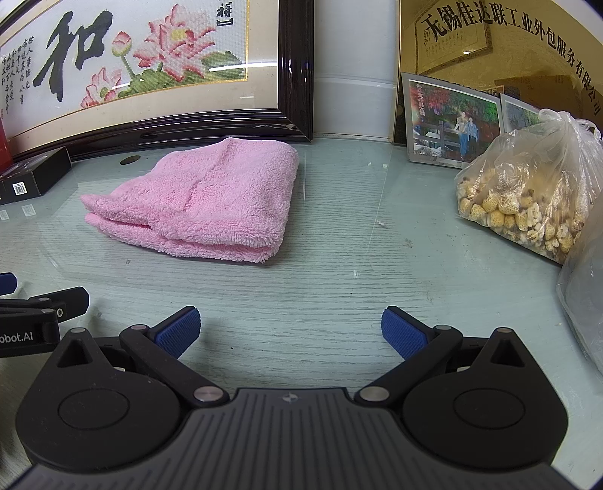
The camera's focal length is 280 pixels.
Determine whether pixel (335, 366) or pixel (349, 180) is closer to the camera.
pixel (335, 366)
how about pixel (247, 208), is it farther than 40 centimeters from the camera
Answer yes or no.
No
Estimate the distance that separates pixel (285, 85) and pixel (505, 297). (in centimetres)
35.4
